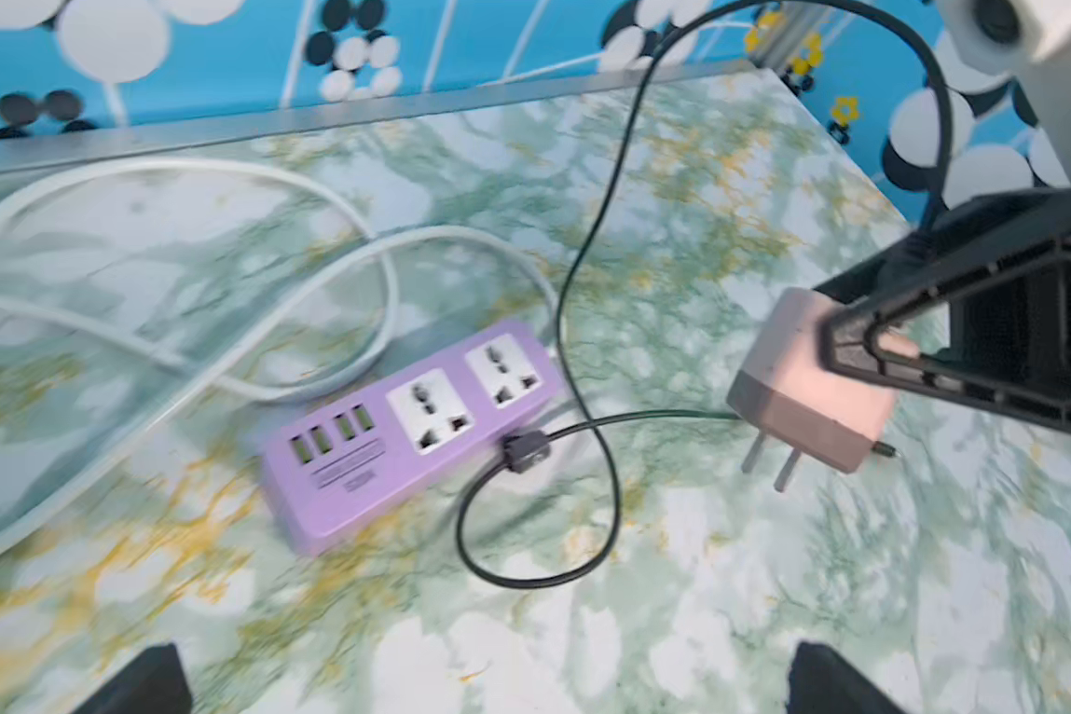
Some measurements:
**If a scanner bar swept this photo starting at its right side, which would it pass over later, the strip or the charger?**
The strip

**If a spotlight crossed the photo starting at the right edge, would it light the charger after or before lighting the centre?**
Before

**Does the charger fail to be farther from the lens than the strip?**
Yes

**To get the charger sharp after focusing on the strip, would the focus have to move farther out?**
No

